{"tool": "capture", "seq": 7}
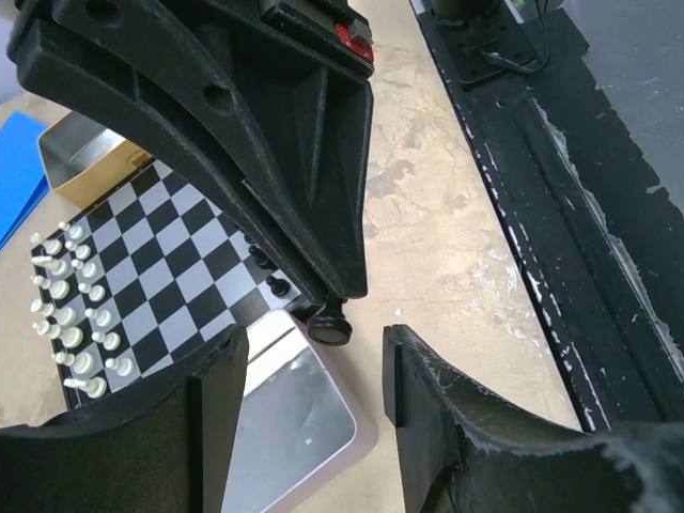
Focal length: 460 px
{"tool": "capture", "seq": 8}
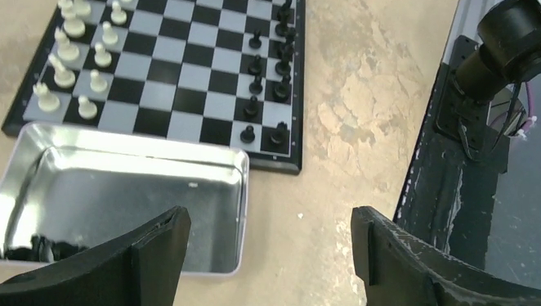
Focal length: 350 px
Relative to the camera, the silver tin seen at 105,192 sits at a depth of thirty-four centimetres.
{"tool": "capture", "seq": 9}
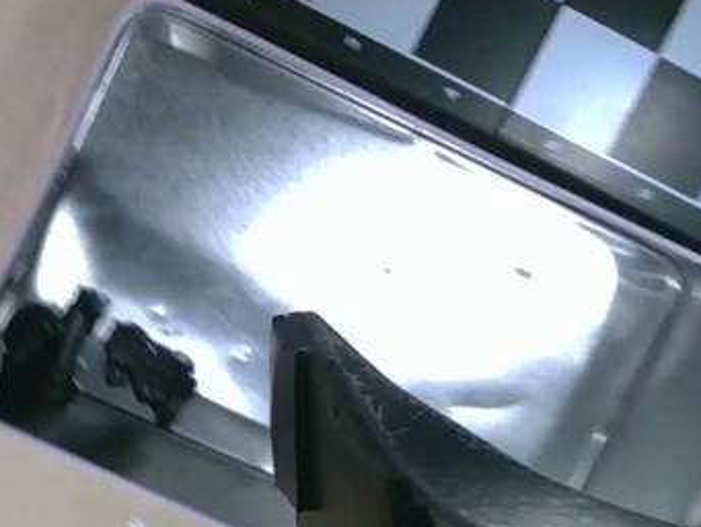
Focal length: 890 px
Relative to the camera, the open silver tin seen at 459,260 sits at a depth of twenty-eight centimetres.
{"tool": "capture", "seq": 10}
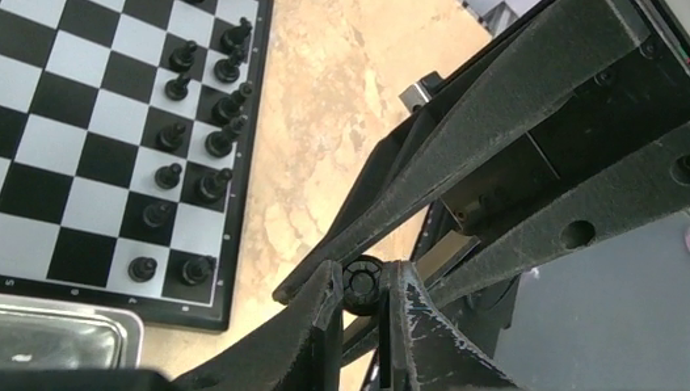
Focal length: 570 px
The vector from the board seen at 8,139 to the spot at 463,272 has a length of thirty centimetres.
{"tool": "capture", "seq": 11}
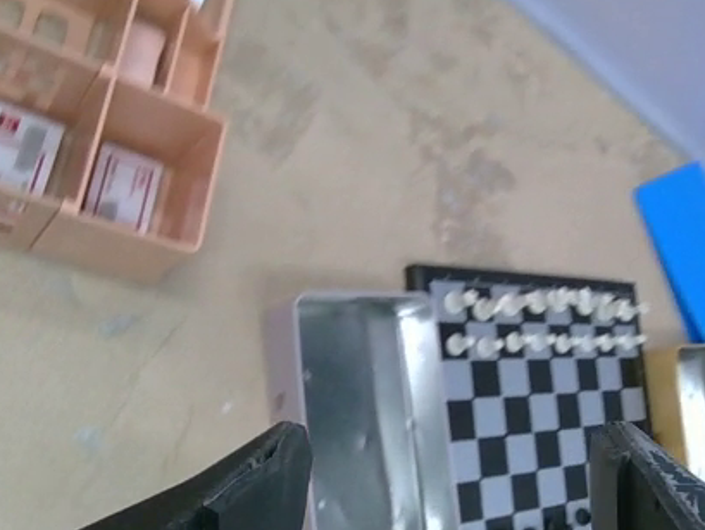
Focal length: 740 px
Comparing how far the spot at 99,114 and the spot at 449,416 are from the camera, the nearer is the spot at 99,114.
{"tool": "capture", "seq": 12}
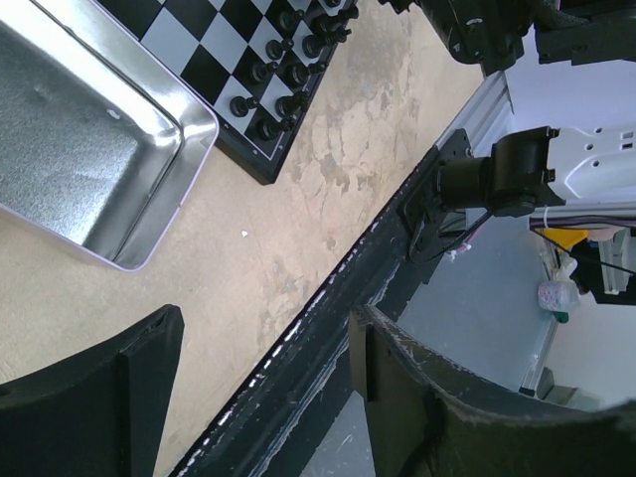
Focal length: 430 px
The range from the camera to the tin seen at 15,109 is twenty-three centimetres.
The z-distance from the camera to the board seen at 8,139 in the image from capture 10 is thirty-four centimetres.
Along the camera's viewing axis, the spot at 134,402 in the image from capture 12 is ten centimetres out.
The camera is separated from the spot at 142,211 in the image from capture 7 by forty-nine centimetres.
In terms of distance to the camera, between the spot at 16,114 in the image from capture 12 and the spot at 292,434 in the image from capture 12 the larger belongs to the spot at 292,434 in the image from capture 12.
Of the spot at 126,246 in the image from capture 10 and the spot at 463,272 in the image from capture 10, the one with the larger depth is the spot at 126,246 in the image from capture 10.
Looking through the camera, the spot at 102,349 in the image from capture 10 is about thirty-three centimetres away.
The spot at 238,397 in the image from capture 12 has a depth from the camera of thirty-five centimetres.
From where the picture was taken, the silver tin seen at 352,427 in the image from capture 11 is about fifty-five centimetres away.
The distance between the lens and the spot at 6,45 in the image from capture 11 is forty-two centimetres.
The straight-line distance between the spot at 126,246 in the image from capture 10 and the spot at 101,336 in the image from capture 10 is five centimetres.
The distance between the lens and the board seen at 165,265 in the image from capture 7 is forty-four centimetres.
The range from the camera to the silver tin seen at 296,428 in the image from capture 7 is thirty-five centimetres.
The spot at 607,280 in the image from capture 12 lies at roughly one hundred thirty-four centimetres from the camera.
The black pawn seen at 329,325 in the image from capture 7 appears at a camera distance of fifteen centimetres.
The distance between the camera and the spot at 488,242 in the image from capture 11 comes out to sixty-six centimetres.
